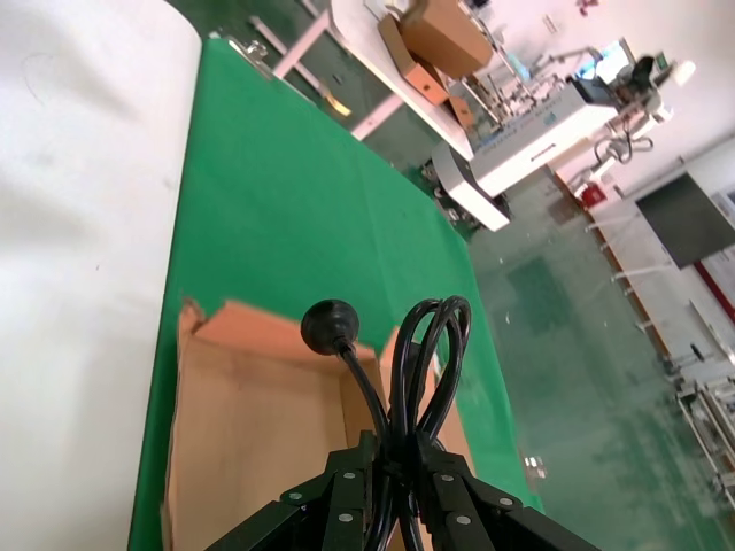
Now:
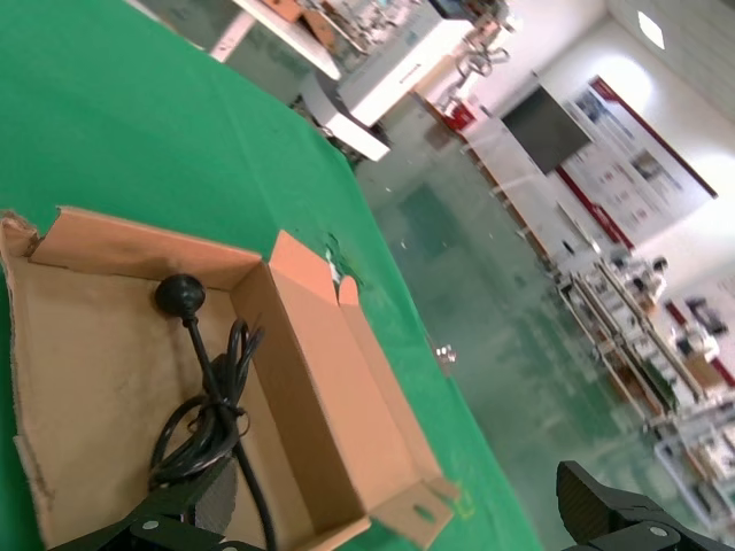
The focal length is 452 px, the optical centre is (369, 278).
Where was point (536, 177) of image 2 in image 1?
[669, 269]
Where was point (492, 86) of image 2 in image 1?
[630, 169]
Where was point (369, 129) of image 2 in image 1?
[492, 199]
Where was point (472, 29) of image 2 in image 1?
[617, 116]
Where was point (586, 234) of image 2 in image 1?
[721, 342]
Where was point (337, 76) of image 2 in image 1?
[469, 156]
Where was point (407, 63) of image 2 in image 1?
[541, 142]
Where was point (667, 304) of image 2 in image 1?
out of view
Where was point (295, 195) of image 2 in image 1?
[412, 281]
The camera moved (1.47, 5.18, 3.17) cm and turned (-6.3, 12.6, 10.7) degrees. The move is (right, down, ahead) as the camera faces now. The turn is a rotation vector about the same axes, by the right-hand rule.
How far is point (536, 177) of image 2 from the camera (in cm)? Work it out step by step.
Match in image 1: (669, 269)
Lens distortion: small
Corrected for the turn = (669, 269) rotated by (6.3, -12.6, -10.7) degrees = (535, 181)
Disparity in y = 181 - 177 = 4 px, too small to triangulate
Depth ≈ 667.8 cm
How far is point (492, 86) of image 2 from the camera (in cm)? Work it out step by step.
Match in image 1: (630, 169)
Lens distortion: small
Corrected for the turn = (630, 169) rotated by (6.3, -12.6, -10.7) degrees = (491, 92)
Disparity in y = 92 - 86 = 6 px, too small to triangulate
Depth ≈ 692.8 cm
